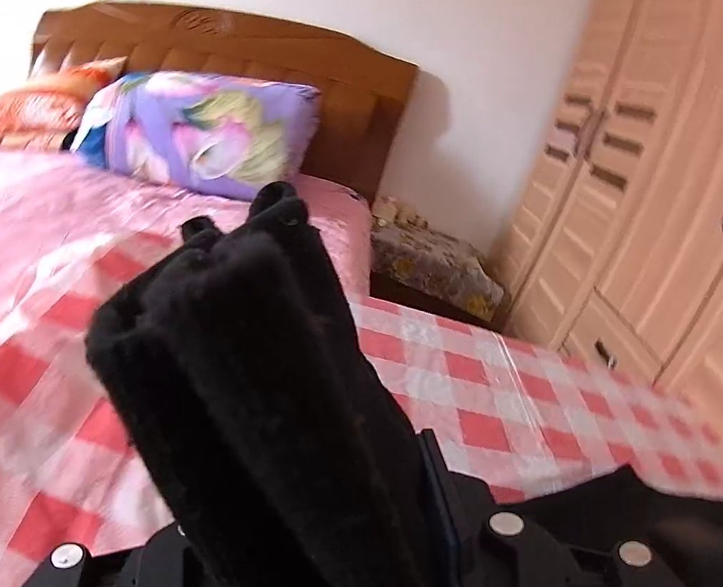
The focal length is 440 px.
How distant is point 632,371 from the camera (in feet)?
3.005

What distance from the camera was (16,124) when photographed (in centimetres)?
104.3

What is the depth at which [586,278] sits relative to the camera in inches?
48.10

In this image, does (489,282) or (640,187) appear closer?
(640,187)

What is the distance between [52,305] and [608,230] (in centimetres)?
133.7

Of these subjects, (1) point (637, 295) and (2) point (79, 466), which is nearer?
(2) point (79, 466)

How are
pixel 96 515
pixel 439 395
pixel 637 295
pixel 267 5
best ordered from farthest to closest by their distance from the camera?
pixel 267 5 → pixel 637 295 → pixel 439 395 → pixel 96 515

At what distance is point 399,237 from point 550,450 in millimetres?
1274

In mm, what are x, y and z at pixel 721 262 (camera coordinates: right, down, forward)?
(784, -90, 709)

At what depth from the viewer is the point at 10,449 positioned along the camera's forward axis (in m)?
0.230

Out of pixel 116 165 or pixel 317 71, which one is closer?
pixel 116 165

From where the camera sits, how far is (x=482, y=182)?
72.38 inches

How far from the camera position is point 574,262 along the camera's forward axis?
130.5cm

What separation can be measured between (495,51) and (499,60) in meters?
0.044

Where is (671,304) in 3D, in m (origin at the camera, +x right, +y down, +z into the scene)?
(0.734, 0.007, 0.845)

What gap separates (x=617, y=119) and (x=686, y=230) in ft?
1.814

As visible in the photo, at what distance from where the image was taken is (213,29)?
4.795 feet

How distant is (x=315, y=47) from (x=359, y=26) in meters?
0.216

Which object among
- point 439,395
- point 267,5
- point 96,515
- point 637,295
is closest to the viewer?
point 96,515

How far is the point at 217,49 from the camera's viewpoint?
1.476 meters

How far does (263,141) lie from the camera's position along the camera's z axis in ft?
3.635

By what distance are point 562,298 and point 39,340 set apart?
1384 mm

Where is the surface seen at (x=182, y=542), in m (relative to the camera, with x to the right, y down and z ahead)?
(-0.034, 0.047, 0.068)
